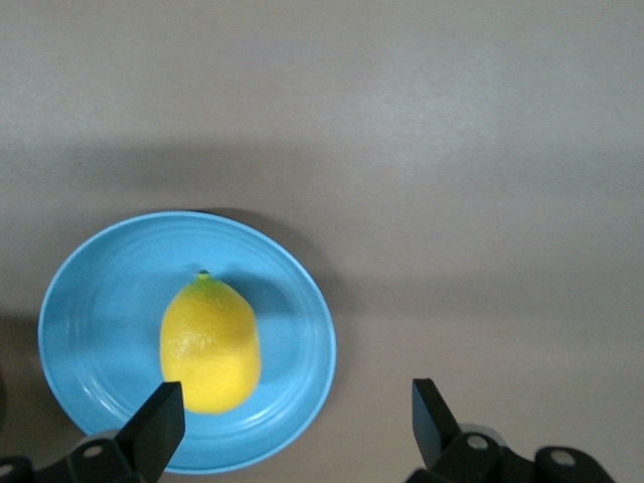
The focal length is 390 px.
(1) To get the lemon more centred, should the arm rotate the camera a bit right? Answer in JSON.
Solution: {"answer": "no"}
(2) Which side of centre, right or left, is the only one the lemon is present in? Answer in JSON.
Solution: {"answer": "left"}
(3) If the blue plate located at <108, 297> were pushed a little toward the right edge of the frame, would it get farther from the centre? Answer in JSON.
Solution: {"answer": "no"}
(4) Would taping a card over the right half of the image leave the blue plate located at <108, 297> mostly uncovered? Answer in JSON.
Solution: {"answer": "yes"}
